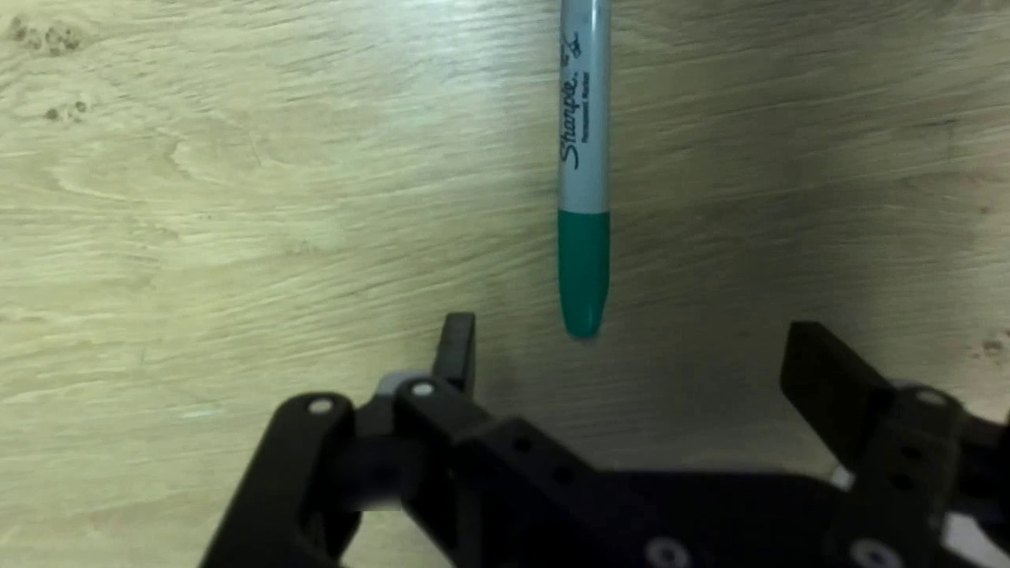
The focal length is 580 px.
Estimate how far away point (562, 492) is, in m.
0.08
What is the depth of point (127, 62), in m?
0.22
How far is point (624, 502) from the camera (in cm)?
7.8
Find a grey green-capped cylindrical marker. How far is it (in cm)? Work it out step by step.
Position in the image: (585, 181)
Edges: (559, 169), (608, 169)
Span in pixels = 608 - 559 = 49 px
Real span ≈ 1.8 cm
Depth = focal length * real span / span in pixels = 580 * 1.8 / 49 = 21.3 cm
